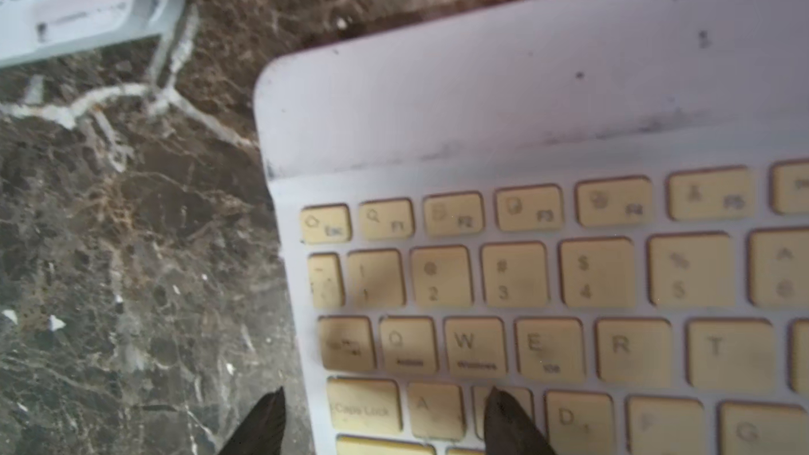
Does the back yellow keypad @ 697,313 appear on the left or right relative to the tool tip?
right
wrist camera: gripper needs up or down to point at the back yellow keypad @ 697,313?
up
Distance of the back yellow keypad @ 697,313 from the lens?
77 mm
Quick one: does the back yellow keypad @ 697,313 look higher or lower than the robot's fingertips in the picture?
higher
